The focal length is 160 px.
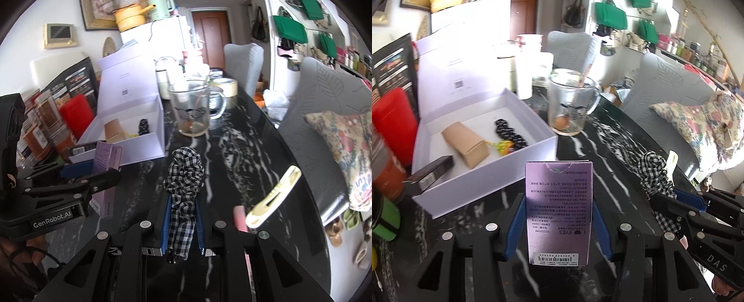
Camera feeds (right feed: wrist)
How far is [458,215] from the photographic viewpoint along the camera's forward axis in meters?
0.174

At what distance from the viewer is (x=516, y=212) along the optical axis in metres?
0.091

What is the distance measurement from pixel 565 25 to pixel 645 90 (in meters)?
2.042

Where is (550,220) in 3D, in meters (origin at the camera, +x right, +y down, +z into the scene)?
(-0.005, 0.052, 0.107)

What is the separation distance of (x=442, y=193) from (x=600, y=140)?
295 millimetres

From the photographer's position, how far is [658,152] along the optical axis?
0.307 meters

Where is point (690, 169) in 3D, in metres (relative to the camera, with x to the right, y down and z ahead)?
(0.416, 0.052, 0.354)

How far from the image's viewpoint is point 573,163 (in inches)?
4.37

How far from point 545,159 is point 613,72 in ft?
7.641

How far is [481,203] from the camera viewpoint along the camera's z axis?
193 millimetres

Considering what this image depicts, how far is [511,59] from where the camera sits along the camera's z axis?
0.359m

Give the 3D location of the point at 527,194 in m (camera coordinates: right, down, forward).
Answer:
(-0.023, 0.032, 0.111)

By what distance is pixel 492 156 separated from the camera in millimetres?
252

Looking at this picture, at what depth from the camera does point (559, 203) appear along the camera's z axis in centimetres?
10.9

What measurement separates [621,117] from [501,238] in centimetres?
40.8

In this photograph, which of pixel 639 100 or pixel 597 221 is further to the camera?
pixel 639 100

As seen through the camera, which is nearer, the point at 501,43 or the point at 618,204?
the point at 618,204

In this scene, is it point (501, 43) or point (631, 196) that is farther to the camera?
point (501, 43)

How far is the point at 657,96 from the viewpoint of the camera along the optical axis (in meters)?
0.457

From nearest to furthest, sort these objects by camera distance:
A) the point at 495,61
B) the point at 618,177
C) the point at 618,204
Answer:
the point at 618,204 → the point at 618,177 → the point at 495,61

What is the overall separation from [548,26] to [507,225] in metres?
3.576

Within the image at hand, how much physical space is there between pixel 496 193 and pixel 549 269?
0.128 m

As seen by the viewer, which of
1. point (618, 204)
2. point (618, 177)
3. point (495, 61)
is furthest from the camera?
point (495, 61)
